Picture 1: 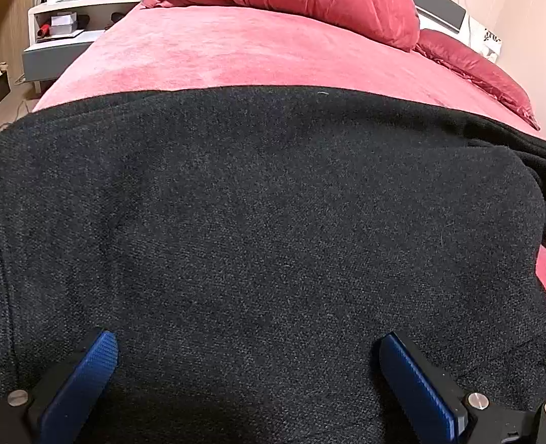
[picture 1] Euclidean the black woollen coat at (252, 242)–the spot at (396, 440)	0.093 meters.
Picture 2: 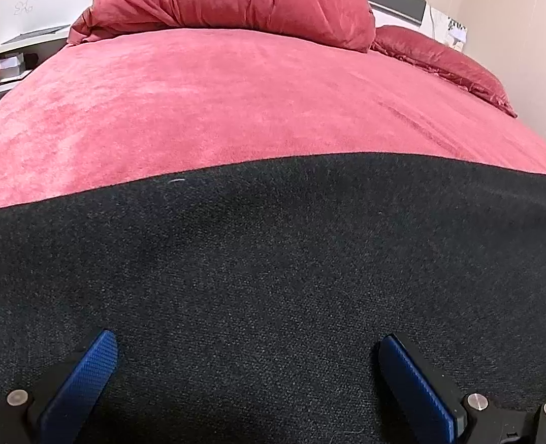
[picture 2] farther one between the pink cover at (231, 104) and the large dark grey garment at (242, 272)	The pink cover.
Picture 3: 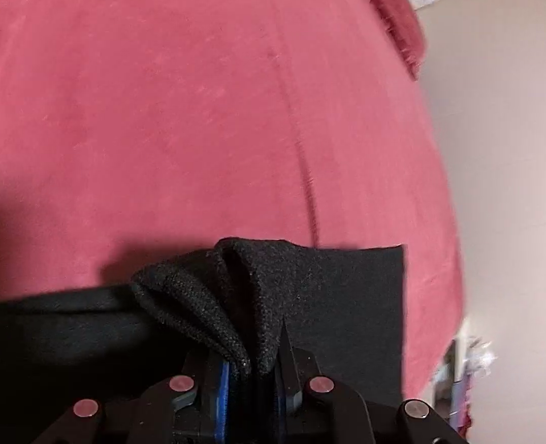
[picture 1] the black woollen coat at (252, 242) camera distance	0.123 meters.
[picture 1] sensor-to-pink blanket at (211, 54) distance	0.305 meters.
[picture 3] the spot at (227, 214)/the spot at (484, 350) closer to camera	The spot at (227, 214).
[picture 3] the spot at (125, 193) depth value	0.147 meters.
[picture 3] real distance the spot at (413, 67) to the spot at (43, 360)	1.389 meters.
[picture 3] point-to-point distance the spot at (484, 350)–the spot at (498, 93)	1.716 meters.
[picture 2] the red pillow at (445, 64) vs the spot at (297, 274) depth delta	0.905 meters.
